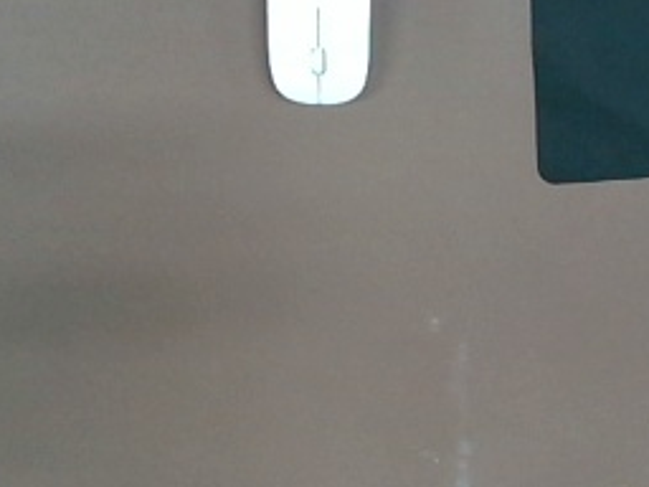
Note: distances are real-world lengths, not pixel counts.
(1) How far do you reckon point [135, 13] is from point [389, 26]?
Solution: 5.8 inches
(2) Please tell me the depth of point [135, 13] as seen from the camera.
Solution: 22.3 inches
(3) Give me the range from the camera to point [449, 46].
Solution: 22.1 inches
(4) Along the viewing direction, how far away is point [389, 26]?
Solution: 22.1 inches
